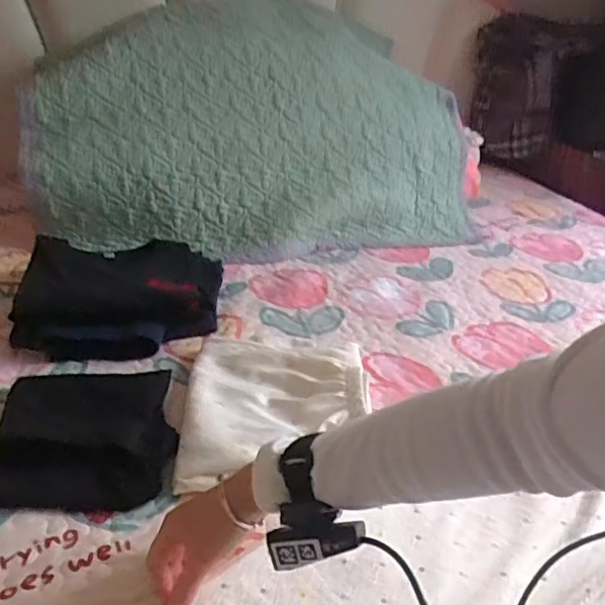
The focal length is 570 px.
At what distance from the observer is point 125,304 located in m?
0.816

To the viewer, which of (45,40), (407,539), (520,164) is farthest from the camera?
(520,164)

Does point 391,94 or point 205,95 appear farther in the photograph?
point 391,94

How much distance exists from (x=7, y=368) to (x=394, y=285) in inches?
24.77

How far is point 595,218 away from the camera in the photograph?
1377 millimetres

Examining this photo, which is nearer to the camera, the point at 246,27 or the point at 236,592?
the point at 236,592

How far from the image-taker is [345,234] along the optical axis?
1.152m

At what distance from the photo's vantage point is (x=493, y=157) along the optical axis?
5.551ft

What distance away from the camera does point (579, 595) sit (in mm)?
493

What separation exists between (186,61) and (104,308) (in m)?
0.526

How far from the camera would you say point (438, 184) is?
122.9cm

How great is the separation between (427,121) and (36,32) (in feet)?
2.999

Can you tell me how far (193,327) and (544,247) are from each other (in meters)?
0.781

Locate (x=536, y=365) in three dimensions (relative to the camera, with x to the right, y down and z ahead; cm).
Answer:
(14.1, 3.8, 34.6)

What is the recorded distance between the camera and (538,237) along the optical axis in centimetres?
125.8

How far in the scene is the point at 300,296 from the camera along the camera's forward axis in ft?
3.191

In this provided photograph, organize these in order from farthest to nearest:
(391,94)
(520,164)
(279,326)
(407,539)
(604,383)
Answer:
(520,164), (391,94), (279,326), (407,539), (604,383)

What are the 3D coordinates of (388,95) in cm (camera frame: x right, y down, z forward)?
(17.2, -41.5, 116.7)

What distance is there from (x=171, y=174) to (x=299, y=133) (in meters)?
0.261

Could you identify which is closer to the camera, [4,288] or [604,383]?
[604,383]

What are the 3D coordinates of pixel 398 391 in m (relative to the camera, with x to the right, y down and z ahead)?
(0.127, 0.118, 0.756)

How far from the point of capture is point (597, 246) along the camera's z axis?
4.038ft

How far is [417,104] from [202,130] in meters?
0.457
